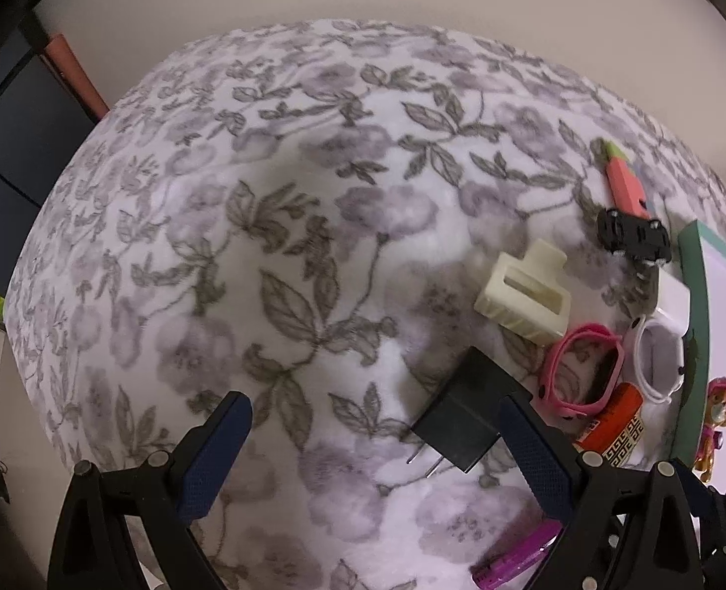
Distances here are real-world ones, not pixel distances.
Straight-line distance, the point at x=420, y=88 to the point at x=236, y=104: 198 mm.
From the viewpoint of this photo, the point at x=512, y=530 is 125 mm away.
The camera is separated from the point at x=345, y=510 by 143 mm.
Of the two, the point at x=420, y=88 and the point at x=524, y=237, the farther is the point at x=420, y=88.
The distance between the lens and the point at x=208, y=435 is 78 mm.
The actual distance between the point at x=208, y=435 and the point at x=345, y=510 is close to 109 mm.
